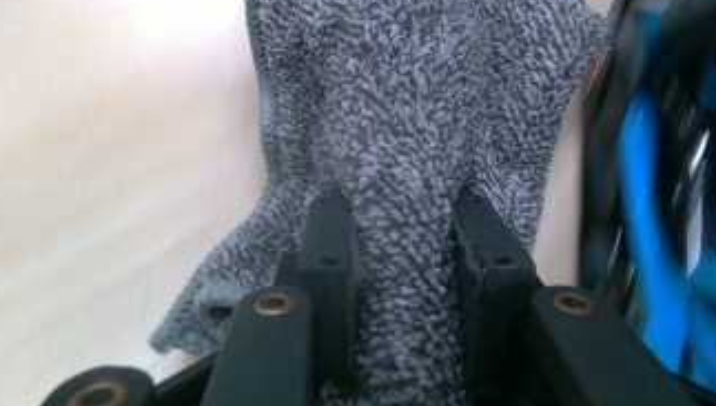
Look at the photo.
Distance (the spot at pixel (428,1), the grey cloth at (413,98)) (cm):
2
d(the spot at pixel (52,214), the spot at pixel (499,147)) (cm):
12
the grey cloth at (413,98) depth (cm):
9
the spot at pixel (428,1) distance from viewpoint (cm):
10
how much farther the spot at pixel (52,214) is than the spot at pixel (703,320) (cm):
2
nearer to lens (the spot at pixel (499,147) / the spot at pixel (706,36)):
spot at pixel (499,147)
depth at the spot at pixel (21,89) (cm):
15
